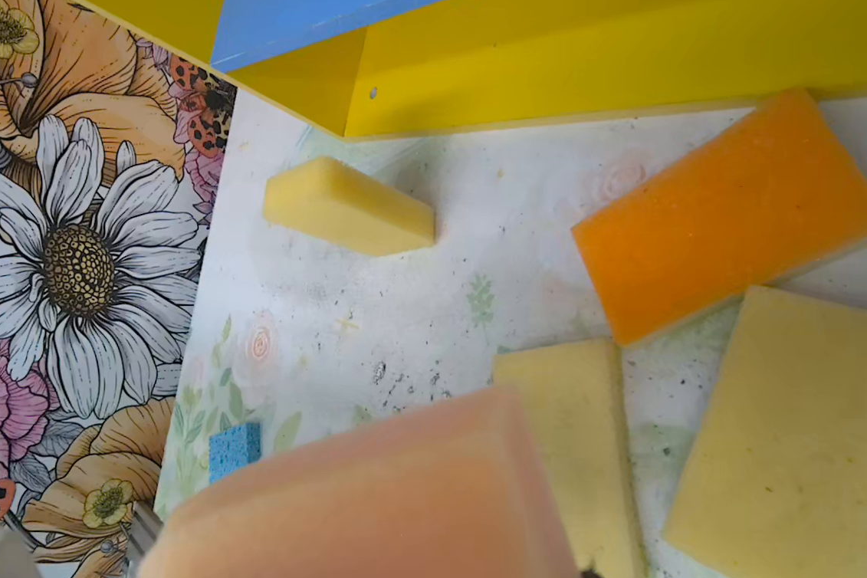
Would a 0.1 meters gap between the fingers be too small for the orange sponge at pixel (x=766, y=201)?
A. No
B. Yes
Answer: A
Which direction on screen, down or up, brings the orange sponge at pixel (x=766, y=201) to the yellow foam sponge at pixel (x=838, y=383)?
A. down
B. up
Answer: A
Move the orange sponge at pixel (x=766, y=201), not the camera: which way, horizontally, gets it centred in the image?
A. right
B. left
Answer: B
